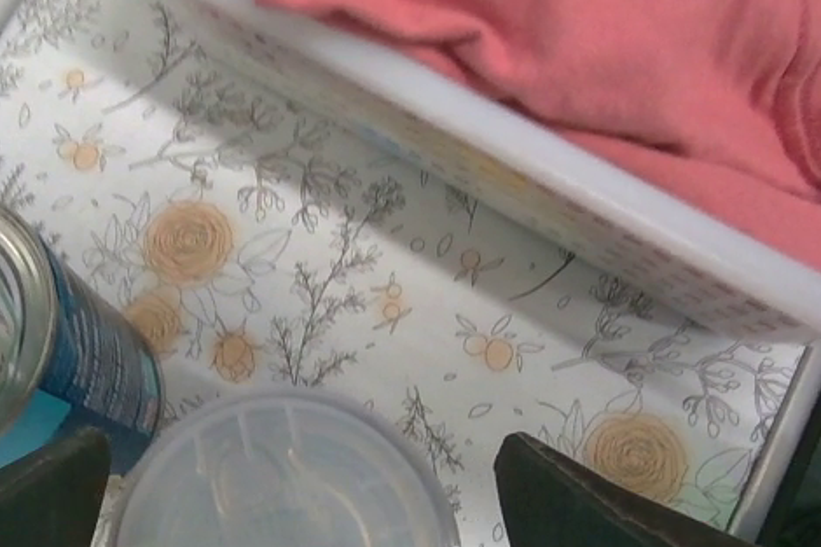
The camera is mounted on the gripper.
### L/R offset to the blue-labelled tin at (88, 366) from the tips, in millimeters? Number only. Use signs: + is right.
-61

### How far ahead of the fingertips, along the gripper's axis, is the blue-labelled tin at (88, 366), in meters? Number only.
0.045

